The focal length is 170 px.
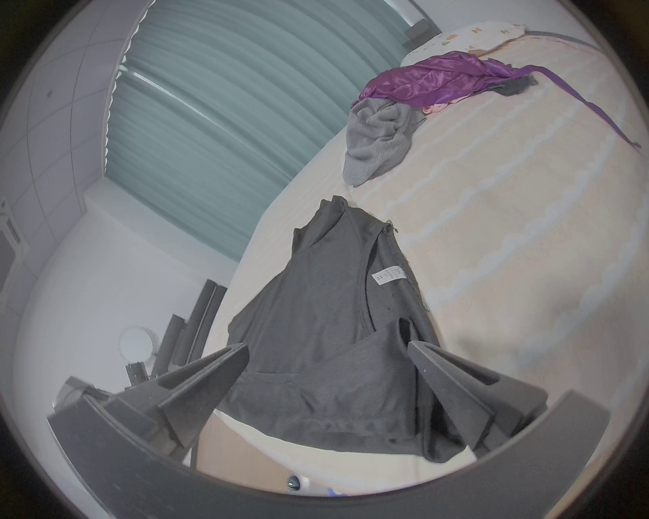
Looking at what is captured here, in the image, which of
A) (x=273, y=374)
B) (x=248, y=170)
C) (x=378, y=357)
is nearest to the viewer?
(x=378, y=357)

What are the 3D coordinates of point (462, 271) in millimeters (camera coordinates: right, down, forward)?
(124, 11, 132)

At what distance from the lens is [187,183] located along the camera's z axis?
162.4 cm

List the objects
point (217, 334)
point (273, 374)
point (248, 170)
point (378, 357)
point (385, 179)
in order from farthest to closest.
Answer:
point (248, 170), point (217, 334), point (385, 179), point (273, 374), point (378, 357)

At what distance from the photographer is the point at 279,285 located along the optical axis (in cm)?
39.7

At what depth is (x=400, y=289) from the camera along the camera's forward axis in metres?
0.164

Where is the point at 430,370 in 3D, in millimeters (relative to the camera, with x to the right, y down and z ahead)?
(49, 51, 64)

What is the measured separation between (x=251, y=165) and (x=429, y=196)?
5.898ft

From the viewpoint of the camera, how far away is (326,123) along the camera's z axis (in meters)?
1.254

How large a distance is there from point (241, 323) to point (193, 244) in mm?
2454

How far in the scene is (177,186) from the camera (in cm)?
163.2

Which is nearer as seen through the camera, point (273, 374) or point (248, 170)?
point (273, 374)

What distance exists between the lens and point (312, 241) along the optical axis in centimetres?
37.3

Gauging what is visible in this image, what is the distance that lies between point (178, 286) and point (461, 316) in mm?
2720

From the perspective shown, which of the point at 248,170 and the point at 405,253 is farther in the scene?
the point at 248,170

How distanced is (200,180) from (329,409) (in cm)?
228.5

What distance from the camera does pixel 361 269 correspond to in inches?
8.66

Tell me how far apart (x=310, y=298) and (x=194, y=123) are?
2.023 metres

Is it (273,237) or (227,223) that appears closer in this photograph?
(273,237)

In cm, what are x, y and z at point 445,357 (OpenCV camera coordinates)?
(5.6, 4.5, 6.4)

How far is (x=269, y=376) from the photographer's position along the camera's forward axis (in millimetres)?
256

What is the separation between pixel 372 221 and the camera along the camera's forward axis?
0.855 feet

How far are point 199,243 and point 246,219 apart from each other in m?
0.971
